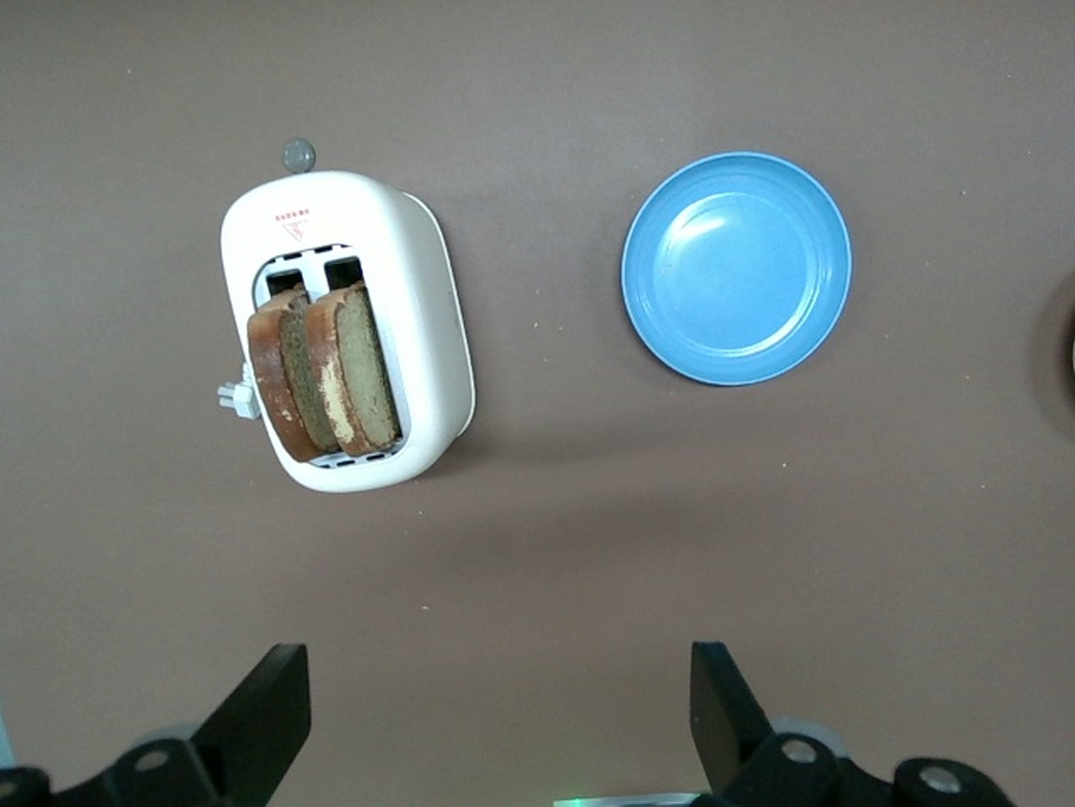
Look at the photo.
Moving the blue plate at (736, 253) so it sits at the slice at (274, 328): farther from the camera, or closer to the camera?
closer
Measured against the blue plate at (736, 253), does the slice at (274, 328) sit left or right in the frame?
left
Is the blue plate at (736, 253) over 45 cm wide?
no
